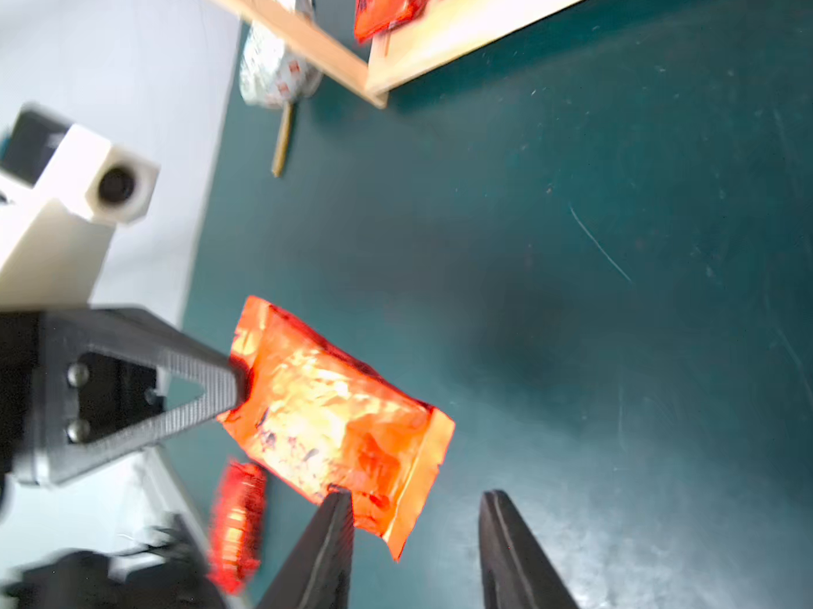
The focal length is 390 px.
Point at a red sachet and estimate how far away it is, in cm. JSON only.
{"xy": [325, 423], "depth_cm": 14.5}
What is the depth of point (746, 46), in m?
0.163
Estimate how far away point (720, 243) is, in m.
0.156
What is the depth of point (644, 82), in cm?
18.9
